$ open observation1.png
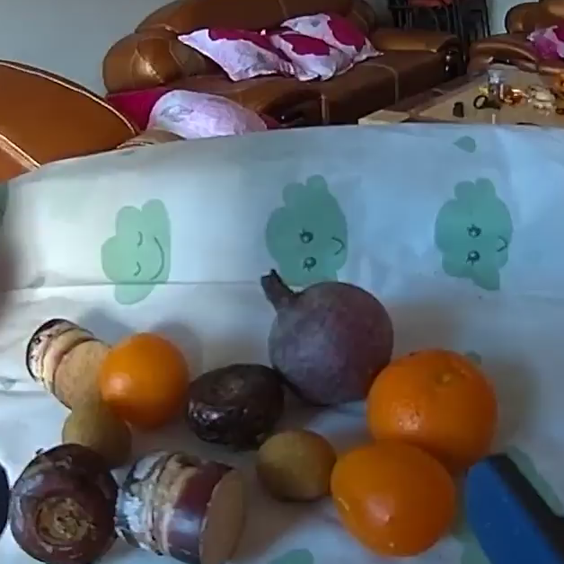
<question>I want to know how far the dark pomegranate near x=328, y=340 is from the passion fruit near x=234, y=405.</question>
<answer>4.1 centimetres.</answer>
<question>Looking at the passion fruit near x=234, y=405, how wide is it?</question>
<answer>3.6 centimetres.</answer>
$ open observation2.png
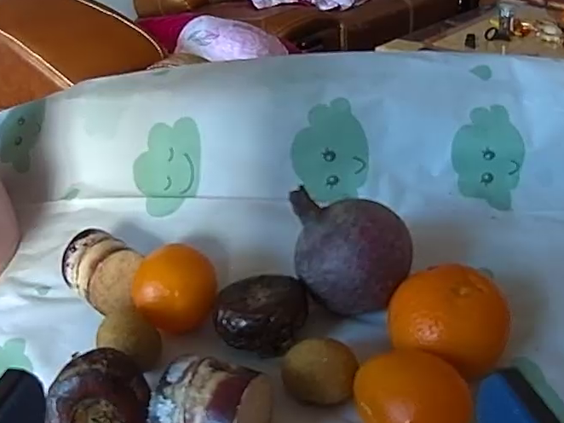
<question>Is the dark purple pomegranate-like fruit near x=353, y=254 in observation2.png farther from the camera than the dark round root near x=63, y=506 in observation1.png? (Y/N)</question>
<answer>Y.</answer>
